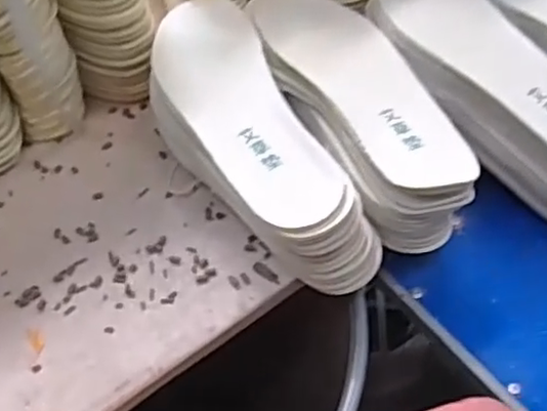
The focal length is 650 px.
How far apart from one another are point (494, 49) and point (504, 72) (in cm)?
2.0

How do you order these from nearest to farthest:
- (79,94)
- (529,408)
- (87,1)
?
(529,408), (87,1), (79,94)

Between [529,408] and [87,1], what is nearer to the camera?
[529,408]

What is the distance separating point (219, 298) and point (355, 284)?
0.321 feet

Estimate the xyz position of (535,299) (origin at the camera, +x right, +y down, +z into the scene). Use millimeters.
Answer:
(199, 72, 505)

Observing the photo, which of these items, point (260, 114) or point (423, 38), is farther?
point (423, 38)

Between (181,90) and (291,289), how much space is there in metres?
0.168

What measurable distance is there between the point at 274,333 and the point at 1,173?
0.462m

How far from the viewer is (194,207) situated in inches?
20.44

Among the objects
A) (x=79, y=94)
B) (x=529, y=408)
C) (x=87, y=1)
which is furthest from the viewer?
(x=79, y=94)

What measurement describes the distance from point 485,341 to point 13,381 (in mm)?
333

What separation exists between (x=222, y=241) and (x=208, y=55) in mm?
144

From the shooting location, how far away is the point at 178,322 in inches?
18.09

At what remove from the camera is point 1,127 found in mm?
525

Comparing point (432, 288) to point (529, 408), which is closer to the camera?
point (529, 408)

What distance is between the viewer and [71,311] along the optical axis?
1.520 feet

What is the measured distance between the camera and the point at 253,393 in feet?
2.914

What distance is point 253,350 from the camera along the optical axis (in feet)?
2.935

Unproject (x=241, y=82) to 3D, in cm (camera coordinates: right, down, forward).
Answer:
(-2.4, -9.2, 49.1)

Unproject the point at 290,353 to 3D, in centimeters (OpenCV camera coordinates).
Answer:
(2.3, 20.0, 88.7)

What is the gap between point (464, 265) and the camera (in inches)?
20.53

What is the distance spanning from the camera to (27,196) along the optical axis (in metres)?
0.530

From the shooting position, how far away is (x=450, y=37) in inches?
20.44
